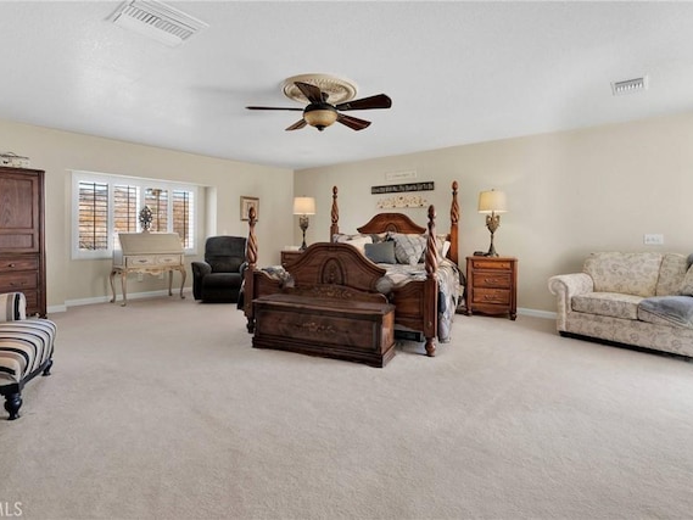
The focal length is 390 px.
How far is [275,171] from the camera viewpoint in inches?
304

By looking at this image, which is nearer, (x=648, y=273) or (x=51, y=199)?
(x=648, y=273)

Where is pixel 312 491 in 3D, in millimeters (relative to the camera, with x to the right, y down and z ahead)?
(-144, 967, 1633)

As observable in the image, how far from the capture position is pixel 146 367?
9.98 ft

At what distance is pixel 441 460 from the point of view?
1873 mm

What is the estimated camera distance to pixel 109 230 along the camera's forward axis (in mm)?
5733

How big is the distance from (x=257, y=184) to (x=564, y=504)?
22.3 ft

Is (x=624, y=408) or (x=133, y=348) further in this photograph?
(x=133, y=348)

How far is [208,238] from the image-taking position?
6.45m

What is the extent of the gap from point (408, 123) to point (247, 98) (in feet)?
6.17

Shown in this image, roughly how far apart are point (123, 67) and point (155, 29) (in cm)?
77

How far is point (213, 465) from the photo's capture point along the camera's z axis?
1786mm

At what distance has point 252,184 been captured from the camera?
7.33 meters

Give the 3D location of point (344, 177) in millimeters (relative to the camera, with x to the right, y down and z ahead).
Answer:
(-49, -1501, 7095)

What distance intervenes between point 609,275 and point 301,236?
526cm

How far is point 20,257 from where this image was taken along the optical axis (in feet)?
14.2

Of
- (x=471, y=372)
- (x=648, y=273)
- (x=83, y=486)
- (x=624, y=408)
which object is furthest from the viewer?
(x=648, y=273)

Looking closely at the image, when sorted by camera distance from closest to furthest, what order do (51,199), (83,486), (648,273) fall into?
(83,486)
(648,273)
(51,199)

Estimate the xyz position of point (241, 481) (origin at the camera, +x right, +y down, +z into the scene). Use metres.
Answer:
(-0.45, 0.96, 1.68)

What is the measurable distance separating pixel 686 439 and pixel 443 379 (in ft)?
4.41

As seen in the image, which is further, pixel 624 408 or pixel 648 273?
pixel 648 273

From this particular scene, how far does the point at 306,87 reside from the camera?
2993 mm

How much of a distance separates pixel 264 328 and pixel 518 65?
3.00 m
